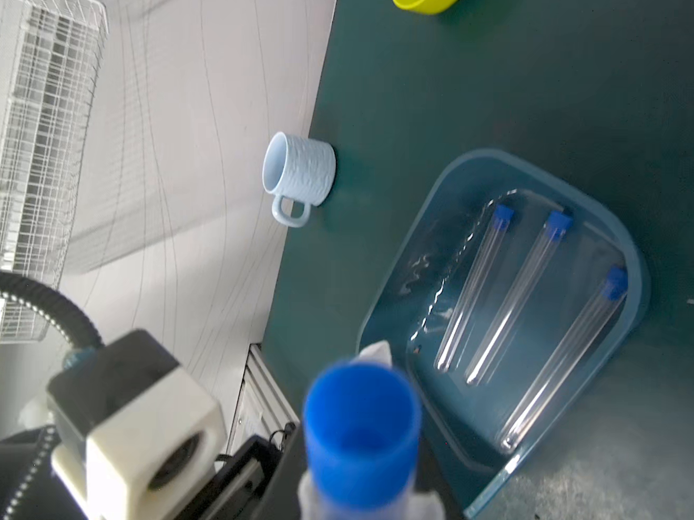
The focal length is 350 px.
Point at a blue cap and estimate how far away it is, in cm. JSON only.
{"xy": [616, 280], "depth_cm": 24.1}
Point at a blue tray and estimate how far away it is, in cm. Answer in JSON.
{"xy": [487, 175], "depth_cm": 30.4}
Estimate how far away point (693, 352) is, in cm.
20.9
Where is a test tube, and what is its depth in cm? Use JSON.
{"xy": [487, 355], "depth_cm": 30.7}
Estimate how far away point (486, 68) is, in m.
0.36
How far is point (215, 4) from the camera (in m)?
0.58
